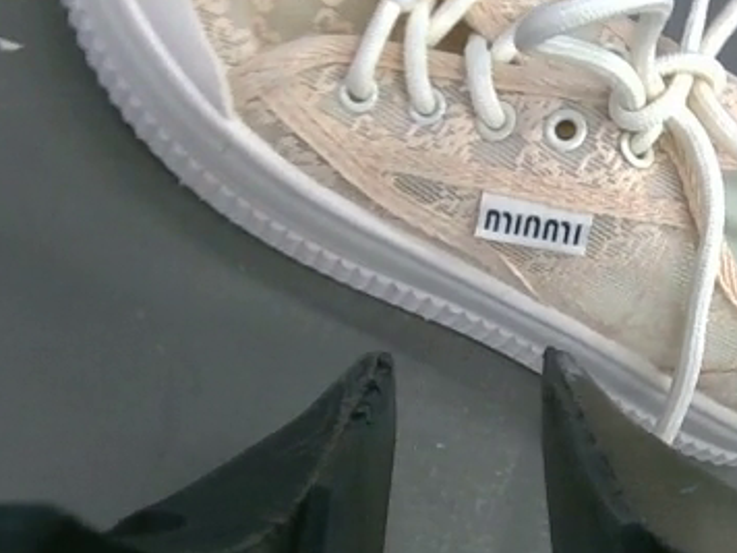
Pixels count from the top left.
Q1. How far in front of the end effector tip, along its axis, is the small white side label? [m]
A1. 0.041

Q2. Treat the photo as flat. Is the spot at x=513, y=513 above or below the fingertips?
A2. below

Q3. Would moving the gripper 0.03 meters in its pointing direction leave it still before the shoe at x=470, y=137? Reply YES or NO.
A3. YES

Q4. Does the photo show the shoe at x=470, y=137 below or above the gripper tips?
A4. above

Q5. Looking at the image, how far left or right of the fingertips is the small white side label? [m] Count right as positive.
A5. +0.009

